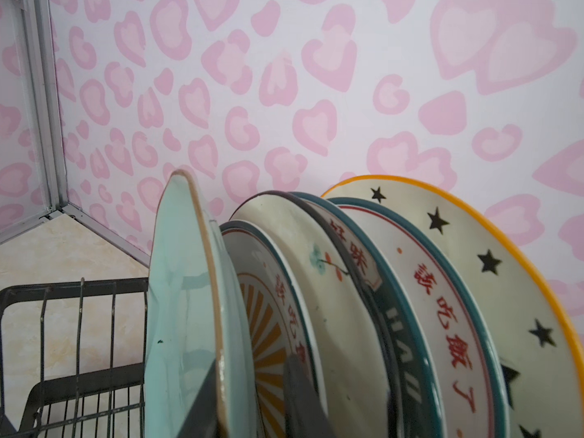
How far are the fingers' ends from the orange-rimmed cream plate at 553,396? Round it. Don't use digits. five inches
